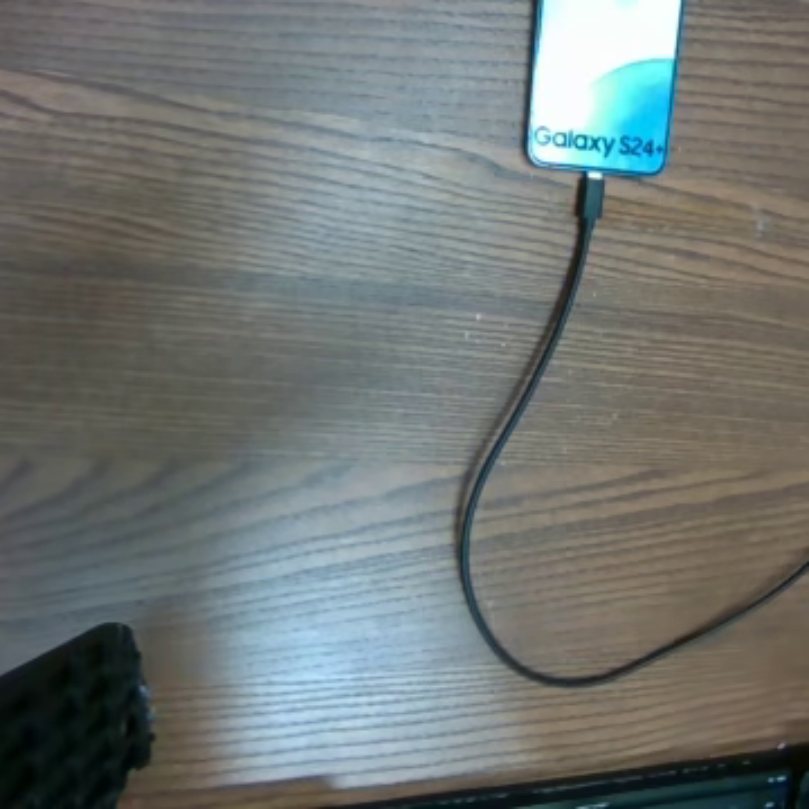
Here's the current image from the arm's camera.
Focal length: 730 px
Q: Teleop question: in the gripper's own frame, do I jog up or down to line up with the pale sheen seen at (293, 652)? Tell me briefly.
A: Move the gripper down.
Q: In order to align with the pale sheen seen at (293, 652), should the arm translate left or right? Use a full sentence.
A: In the photo, the pale sheen seen at (293, 652) is found to the left of the gripper.
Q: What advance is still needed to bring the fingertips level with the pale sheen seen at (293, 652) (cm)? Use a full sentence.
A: The approach depth from the fingertips to the pale sheen seen at (293, 652) is about 21.9 cm.
